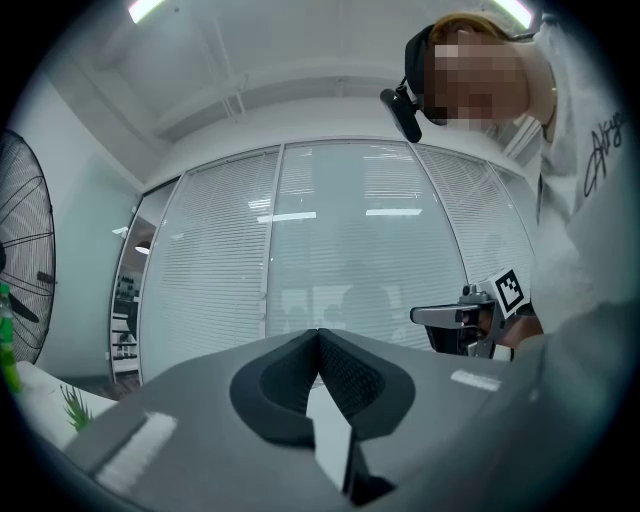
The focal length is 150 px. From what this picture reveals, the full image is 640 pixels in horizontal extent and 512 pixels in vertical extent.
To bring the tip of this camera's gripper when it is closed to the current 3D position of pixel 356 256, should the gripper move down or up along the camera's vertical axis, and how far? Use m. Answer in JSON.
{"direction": "up", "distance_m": 0.041}

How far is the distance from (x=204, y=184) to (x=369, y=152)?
4.767 ft

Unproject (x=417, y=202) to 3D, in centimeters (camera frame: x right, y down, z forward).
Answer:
(62.3, -33.6, 85.6)

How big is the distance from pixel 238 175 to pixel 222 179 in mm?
163

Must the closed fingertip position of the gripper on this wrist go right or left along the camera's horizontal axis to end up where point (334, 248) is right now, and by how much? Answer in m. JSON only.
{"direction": "right", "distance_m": 0.059}

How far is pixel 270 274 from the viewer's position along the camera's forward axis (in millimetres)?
743

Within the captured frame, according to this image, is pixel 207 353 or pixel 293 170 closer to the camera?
pixel 207 353

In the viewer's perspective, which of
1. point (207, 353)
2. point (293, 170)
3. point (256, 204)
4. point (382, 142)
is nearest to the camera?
point (207, 353)

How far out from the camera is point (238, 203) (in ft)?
3.11

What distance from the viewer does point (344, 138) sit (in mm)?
1112

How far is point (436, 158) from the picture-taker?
1.03 m

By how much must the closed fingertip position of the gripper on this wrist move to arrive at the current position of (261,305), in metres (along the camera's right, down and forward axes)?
(-0.299, 0.197, 0.571)

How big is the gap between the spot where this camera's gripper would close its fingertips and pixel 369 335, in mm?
631

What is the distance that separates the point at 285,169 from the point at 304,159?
172 millimetres

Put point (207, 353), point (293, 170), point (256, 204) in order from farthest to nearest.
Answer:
point (293, 170)
point (256, 204)
point (207, 353)

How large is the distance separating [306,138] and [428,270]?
4.557 ft

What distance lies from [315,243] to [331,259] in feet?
0.40

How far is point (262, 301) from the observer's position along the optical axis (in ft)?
2.26

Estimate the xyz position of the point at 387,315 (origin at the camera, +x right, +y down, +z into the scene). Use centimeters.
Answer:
(30.6, 28.6, 64.0)

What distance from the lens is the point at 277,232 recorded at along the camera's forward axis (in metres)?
0.83

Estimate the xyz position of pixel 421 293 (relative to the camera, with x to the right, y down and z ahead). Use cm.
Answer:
(49.9, 19.8, 66.1)

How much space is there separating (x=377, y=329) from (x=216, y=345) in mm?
820

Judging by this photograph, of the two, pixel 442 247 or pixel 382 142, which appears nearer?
pixel 442 247

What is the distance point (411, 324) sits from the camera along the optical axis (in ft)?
2.02

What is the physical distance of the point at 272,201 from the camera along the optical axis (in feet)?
2.99

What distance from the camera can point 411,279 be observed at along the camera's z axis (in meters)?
0.69

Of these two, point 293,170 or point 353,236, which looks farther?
point 293,170
